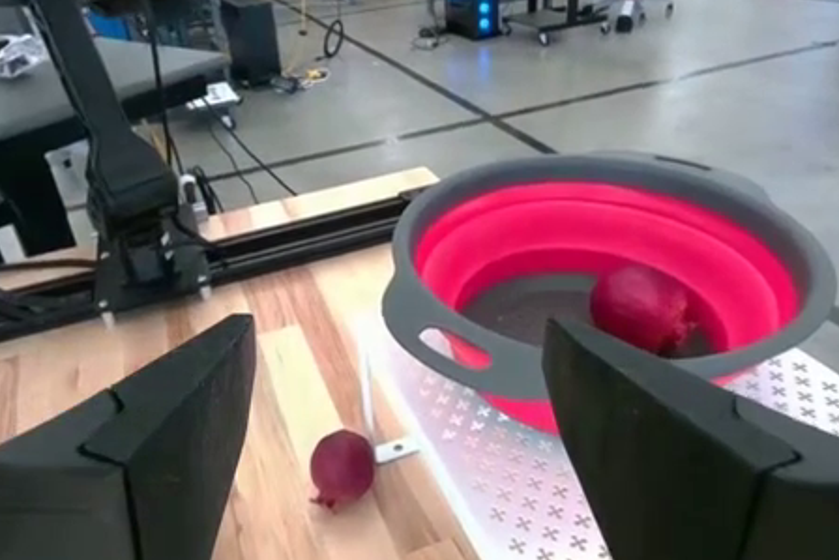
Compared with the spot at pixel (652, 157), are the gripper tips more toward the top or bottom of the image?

bottom

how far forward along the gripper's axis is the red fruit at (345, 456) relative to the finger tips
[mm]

roughly 248 millimetres

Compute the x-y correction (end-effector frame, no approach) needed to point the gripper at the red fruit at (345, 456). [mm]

9 millimetres left / 240 millimetres down

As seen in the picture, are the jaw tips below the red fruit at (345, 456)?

no

